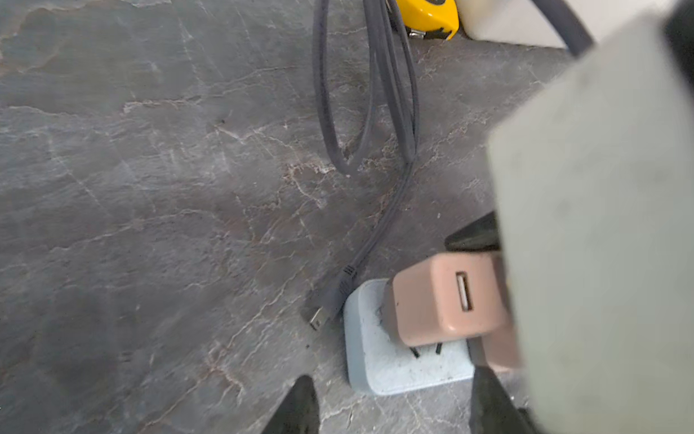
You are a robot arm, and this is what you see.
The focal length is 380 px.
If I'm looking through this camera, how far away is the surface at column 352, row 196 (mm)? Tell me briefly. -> 214 millimeters, roughly.
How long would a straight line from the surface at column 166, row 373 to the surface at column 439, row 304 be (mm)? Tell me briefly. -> About 109 millimeters apart.
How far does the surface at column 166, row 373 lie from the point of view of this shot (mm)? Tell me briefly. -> 161 millimeters from the camera.
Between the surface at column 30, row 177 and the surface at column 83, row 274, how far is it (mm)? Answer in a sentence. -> I'd say 44 millimeters.
